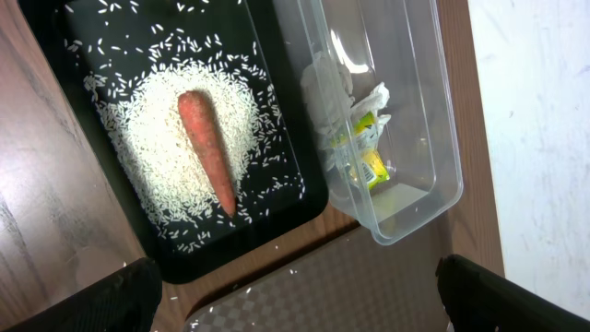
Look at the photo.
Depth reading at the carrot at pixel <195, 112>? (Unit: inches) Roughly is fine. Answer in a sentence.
The distance between the lens and the carrot at pixel <195, 112> is 11 inches.
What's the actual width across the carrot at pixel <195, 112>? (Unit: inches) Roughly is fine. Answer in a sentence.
The breadth of the carrot at pixel <195, 112> is about 1 inch.
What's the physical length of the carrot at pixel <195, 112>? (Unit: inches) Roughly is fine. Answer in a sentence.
The longest visible dimension of the carrot at pixel <195, 112> is 5 inches.
